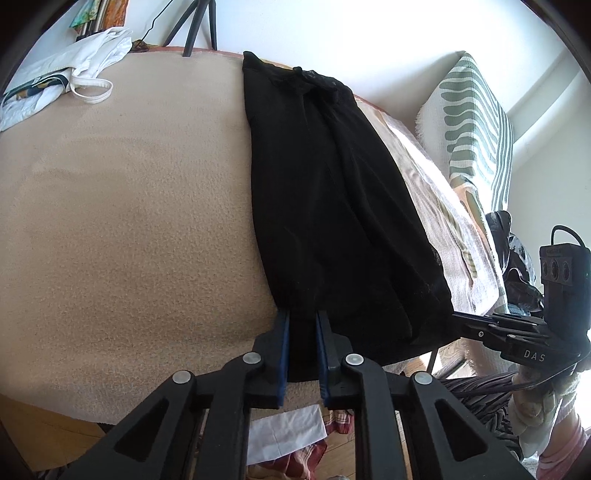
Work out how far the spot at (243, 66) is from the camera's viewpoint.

290 mm

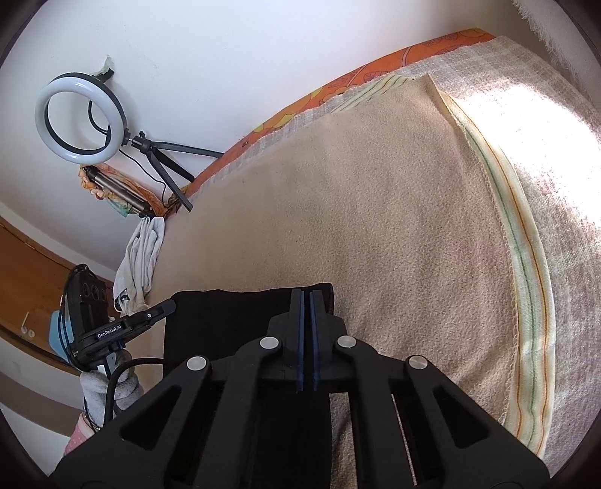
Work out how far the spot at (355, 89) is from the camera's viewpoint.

245 mm

